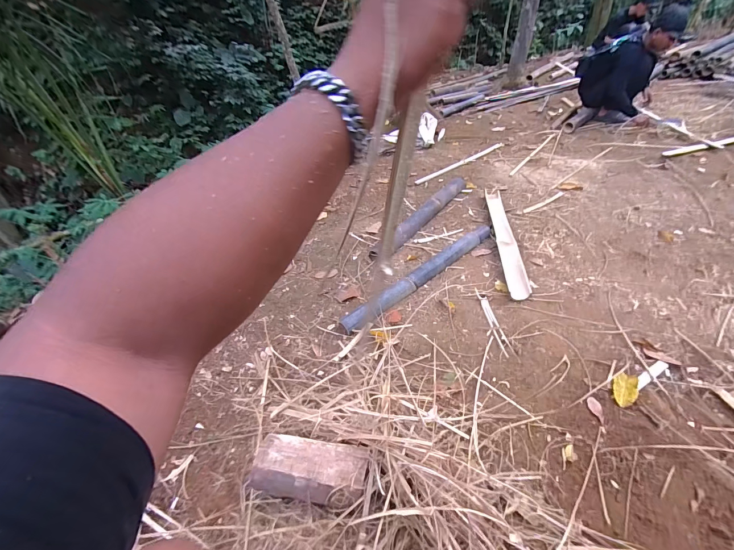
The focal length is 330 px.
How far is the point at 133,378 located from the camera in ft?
0.545

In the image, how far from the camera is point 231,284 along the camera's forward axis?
0.190m

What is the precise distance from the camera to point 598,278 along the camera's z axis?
1.341 meters

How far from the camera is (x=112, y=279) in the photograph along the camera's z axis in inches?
6.33

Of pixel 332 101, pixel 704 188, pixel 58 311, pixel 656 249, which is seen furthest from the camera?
pixel 704 188

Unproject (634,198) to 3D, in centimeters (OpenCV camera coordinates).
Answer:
(145.8, -41.8, 180.3)

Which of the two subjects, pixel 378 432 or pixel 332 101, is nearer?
pixel 332 101

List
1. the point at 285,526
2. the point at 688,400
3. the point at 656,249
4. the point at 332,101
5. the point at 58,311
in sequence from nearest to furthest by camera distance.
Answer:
the point at 58,311, the point at 332,101, the point at 285,526, the point at 688,400, the point at 656,249

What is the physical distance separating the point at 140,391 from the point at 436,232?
163.2cm

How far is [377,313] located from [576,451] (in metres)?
0.714

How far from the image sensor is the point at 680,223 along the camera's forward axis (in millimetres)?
1593

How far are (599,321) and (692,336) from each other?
11.18 inches

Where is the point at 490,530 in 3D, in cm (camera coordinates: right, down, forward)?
(26.0, 54.0, 69.7)

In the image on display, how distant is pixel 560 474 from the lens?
838 millimetres

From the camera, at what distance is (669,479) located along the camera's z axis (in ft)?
2.678

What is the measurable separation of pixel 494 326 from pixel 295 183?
3.685 feet

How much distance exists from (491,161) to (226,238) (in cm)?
247.1

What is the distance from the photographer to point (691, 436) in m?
0.915

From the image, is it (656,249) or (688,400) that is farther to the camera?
(656,249)

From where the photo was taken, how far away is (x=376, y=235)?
1.741m

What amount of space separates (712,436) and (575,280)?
24.04 inches

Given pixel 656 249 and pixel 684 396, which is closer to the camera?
pixel 684 396

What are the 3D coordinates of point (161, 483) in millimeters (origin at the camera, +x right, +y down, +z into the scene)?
(-519, 529, 835)
